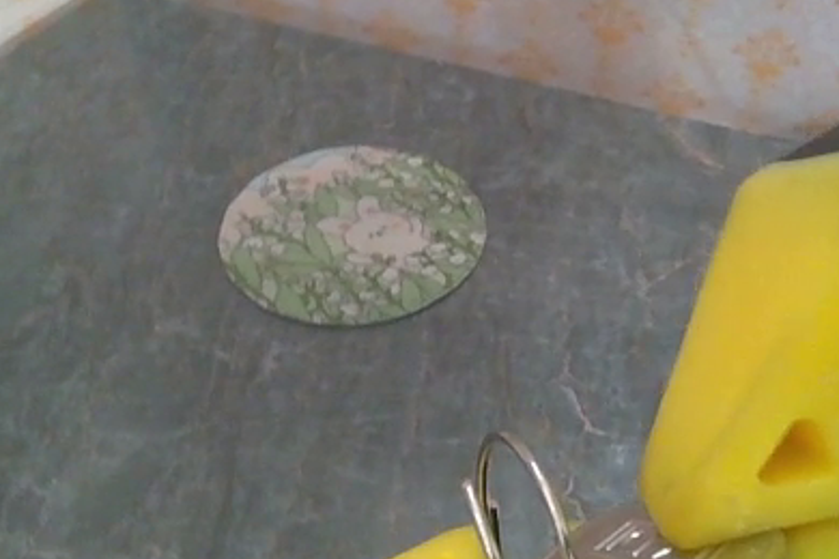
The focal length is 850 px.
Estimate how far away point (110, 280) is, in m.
0.535
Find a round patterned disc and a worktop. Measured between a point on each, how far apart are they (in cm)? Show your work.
Round patterned disc: pixel (351, 235), depth ≈ 57.8 cm
Worktop: pixel (48, 383), depth ≈ 47.5 cm
Difference across the image ≈ 17.4 cm
Depth difference = 57.8 - 47.5 = 10.3 cm
Distance = sqrt(difference across the image^2 + depth difference^2) = sqrt(17.4^2 + 10.3^2) = 20.2 cm
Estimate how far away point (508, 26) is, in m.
0.799
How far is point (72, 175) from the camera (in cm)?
60.7
